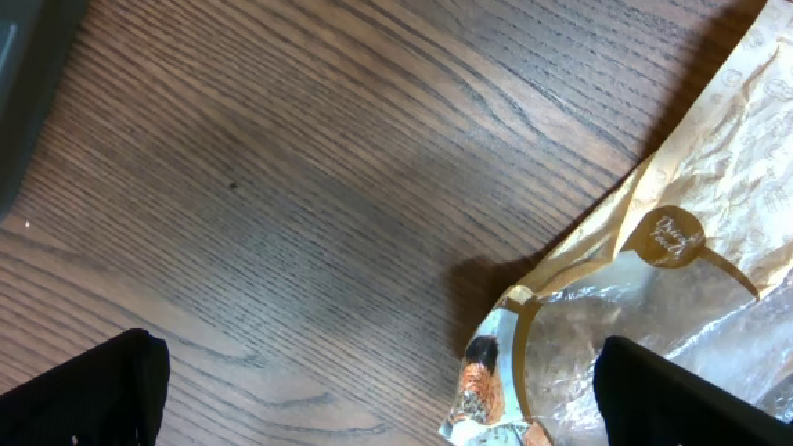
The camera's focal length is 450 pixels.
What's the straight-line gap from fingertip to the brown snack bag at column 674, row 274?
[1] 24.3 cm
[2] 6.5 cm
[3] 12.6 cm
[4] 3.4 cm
3
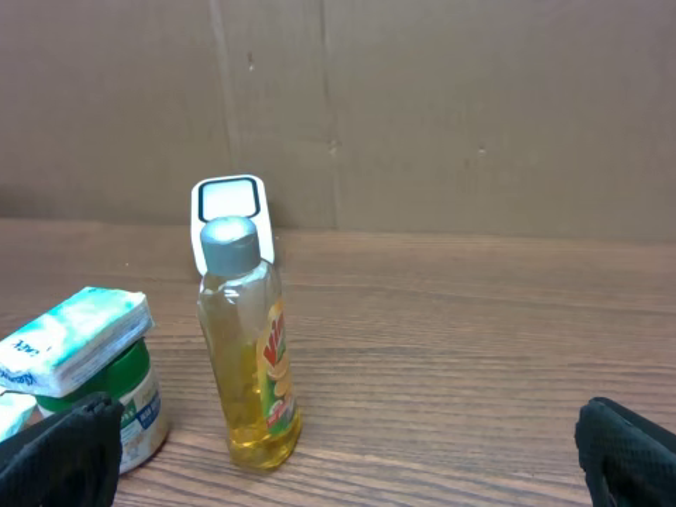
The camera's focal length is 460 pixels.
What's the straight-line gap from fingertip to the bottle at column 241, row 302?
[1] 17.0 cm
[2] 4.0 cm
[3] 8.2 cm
1
